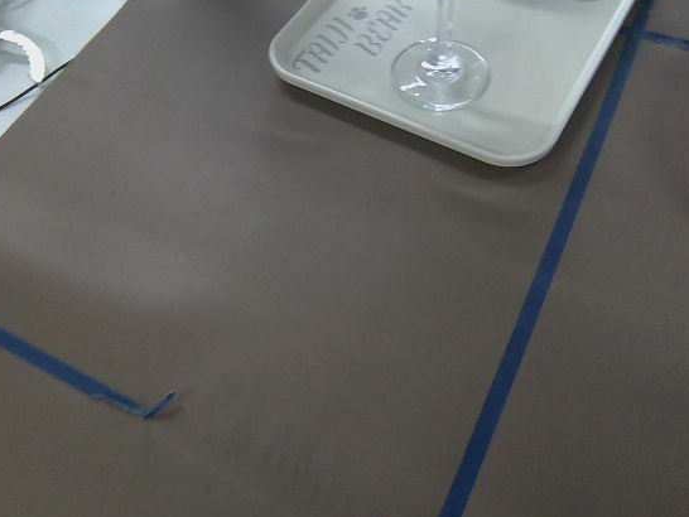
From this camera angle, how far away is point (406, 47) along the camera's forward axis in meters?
0.45

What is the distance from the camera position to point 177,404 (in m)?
0.33

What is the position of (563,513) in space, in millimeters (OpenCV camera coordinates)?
(105, 123, 286)

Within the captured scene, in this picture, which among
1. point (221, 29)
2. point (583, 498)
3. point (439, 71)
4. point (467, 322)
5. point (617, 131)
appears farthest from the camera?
point (221, 29)

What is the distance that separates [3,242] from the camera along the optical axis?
0.39 metres

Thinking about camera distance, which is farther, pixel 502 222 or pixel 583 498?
pixel 502 222

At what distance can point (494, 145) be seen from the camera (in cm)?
39.6

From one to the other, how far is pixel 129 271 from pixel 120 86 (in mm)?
171

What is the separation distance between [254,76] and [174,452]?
0.28 meters

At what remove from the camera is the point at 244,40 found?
0.47 m

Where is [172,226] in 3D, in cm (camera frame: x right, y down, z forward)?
(-11.4, -2.1, 38.7)

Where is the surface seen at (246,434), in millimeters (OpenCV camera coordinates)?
(-53, 95, 316)

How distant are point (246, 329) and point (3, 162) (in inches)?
9.44

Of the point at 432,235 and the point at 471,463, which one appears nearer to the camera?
the point at 471,463

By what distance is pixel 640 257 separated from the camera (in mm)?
348

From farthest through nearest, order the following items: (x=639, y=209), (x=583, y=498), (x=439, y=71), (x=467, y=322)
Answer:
(x=439, y=71) > (x=639, y=209) > (x=467, y=322) > (x=583, y=498)

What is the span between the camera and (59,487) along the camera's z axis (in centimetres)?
31.1

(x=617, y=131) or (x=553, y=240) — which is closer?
(x=553, y=240)

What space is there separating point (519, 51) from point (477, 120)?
0.07m

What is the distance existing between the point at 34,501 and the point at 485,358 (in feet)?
0.83

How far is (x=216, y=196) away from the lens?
39.6 cm

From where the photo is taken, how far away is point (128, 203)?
0.40m

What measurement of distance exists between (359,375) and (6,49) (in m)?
0.55
